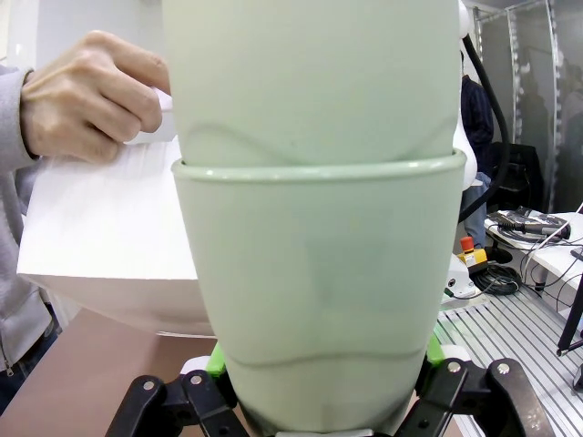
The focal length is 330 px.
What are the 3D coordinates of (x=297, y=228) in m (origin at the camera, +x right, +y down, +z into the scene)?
(0.001, 0.001, 0.064)

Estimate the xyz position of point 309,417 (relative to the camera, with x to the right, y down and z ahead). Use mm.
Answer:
(5, 59, 89)

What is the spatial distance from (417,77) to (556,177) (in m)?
3.340

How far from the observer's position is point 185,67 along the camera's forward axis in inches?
2.38

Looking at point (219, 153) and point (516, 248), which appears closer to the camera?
point (219, 153)

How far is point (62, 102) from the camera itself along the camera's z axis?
0.150 metres

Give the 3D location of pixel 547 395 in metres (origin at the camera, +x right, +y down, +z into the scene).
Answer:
(0.474, 0.318, 0.419)

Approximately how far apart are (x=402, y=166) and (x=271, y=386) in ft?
0.223

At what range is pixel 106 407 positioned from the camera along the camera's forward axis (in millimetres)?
337

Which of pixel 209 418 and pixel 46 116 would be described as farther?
pixel 46 116

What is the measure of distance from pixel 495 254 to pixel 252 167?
3.518ft

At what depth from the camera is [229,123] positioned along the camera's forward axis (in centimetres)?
6.1

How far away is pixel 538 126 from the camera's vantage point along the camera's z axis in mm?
2455

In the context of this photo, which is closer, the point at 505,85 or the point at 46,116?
the point at 46,116

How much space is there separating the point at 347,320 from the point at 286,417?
0.143 feet

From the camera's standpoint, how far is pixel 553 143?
7.547 feet

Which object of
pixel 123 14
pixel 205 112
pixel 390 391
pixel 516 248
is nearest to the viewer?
pixel 205 112

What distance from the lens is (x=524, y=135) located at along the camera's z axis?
2699 mm

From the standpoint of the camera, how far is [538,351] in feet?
1.749

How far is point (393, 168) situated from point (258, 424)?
0.093m

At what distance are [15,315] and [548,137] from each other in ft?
11.856

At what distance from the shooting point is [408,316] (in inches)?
3.02

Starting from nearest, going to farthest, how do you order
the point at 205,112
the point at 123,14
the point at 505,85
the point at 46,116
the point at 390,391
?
the point at 205,112, the point at 390,391, the point at 46,116, the point at 123,14, the point at 505,85
